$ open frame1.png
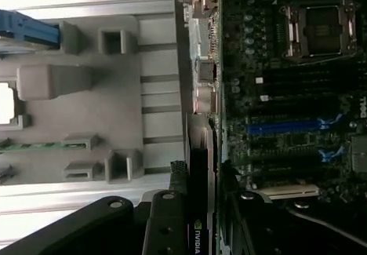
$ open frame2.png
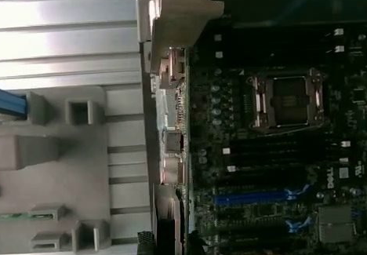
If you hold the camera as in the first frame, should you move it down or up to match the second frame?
up

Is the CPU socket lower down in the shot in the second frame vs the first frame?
yes

